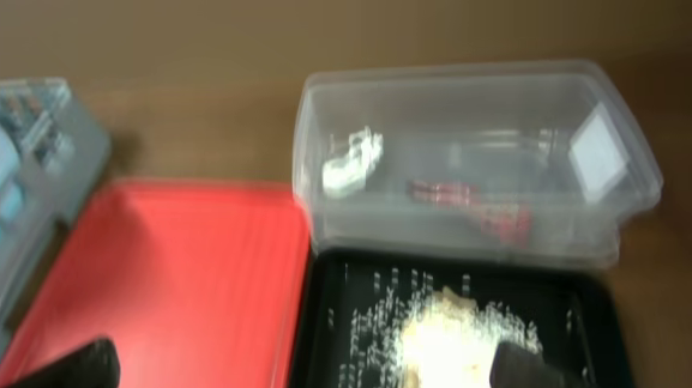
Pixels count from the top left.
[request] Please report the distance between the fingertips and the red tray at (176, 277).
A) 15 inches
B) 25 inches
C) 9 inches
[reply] A
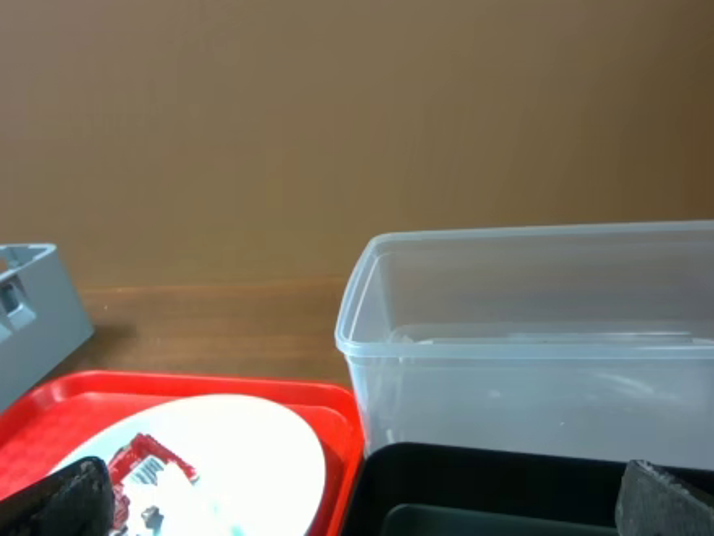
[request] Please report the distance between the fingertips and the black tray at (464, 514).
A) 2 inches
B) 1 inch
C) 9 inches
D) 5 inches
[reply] C
